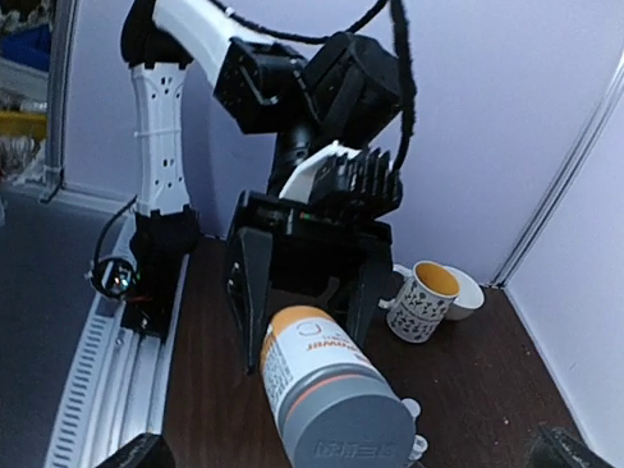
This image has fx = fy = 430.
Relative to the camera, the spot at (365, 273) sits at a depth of 25.8 centimeters.
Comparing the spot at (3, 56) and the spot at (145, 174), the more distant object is the spot at (3, 56).
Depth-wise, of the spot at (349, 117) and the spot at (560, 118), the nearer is the spot at (349, 117).
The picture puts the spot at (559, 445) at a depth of 7.9 centimeters.
